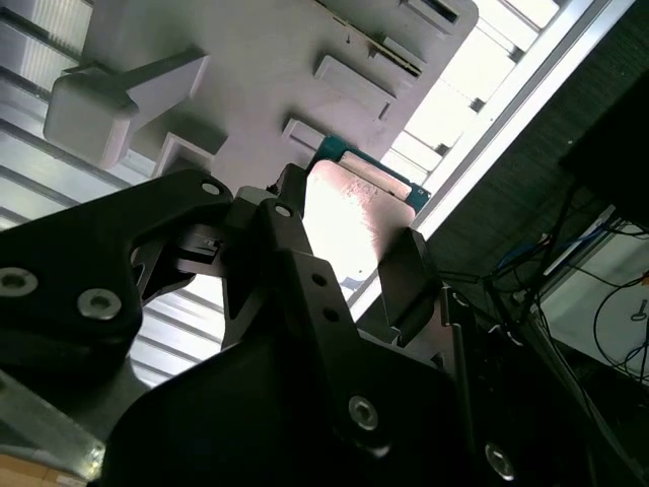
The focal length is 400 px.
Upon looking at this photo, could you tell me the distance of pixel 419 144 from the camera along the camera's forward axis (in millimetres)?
306

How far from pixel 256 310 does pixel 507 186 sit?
126.3cm

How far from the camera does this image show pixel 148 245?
0.092 metres

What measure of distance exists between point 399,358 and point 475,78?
254 millimetres

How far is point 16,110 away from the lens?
0.297 meters

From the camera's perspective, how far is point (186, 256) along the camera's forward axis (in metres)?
0.107

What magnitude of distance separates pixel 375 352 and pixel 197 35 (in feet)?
0.844

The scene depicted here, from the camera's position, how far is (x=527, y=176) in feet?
3.893

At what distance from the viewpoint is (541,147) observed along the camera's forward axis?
1141 mm

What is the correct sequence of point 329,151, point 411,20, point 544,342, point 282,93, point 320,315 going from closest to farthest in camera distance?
point 320,315 → point 329,151 → point 411,20 → point 282,93 → point 544,342

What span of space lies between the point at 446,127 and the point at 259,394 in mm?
276

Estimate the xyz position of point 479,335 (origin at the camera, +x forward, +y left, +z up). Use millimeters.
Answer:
(106, -41, -25)

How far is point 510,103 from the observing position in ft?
0.950

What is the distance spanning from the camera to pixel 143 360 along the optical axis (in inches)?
16.96

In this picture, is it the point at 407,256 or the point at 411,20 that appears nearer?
the point at 407,256

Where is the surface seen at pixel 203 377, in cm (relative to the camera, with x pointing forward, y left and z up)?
(6.6, 2.0, -2.3)

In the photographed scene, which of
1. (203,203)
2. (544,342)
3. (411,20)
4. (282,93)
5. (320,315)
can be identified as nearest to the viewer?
(320,315)

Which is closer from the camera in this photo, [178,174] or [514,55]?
[178,174]

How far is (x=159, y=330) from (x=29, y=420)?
0.377 metres

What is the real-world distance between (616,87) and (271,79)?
115.9cm

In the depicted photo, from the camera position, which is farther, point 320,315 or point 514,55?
point 514,55

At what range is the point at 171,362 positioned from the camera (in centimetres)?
43.3

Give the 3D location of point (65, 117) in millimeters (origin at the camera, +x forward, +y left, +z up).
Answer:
(154, 100, 48)
